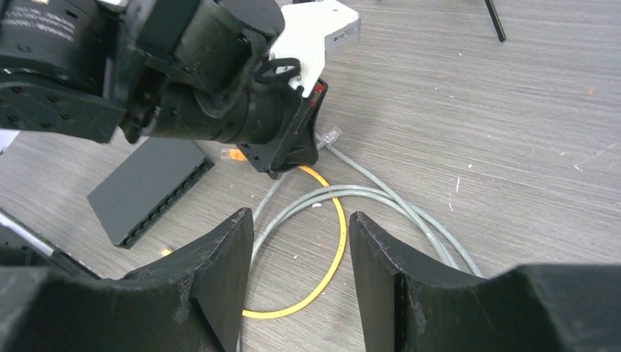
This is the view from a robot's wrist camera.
When pixel (180, 23) and pixel (511, 66) are compared by distance to the camera, the closer is pixel (180, 23).
The distance from the camera to pixel (350, 183) comes out to 14.3 in.
Judging by eye, pixel (477, 45) is 15.3 in from the camera.
From the lens, pixel (389, 73) is about 16.1 in away.
From pixel (350, 183) to pixel (151, 272) it is 11.9 in.
